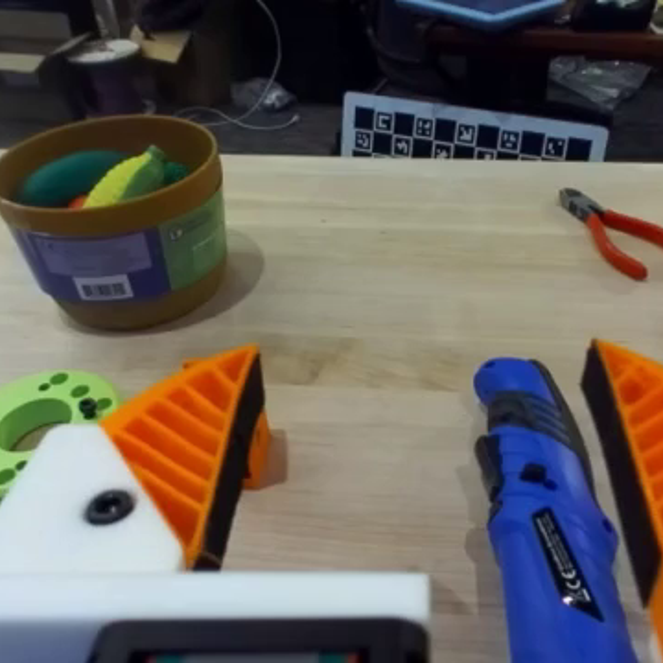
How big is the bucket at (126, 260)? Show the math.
Actual span ≈ 12.1 cm
Edges: (19, 245), (222, 200)
Apparent span = √((222 - 19)² + (245 - 200)²) = 208 px
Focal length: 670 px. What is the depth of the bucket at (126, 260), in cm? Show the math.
Distance from the camera = focal length × actual span / apparent span = 670 × 12.1 / 208 = 39.0 cm
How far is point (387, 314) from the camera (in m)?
0.460
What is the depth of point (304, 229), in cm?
54.8
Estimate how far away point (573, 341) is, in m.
0.437
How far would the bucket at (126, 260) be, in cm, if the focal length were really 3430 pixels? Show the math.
Distance from the camera = focal length × actual span / apparent span = 3430 × 12.1 / 208 = 199.5 cm
